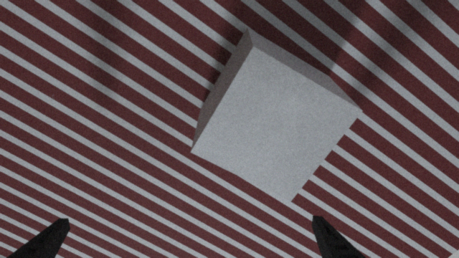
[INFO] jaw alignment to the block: 1.0 inches to the right; 1.8 inches up
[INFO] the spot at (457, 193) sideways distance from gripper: 4.7 inches to the right
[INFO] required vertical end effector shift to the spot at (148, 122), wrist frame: 1.2 inches up
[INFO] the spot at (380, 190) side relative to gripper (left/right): Right
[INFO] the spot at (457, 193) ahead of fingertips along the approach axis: 0.9 inches
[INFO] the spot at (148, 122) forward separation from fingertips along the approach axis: 1.0 inches
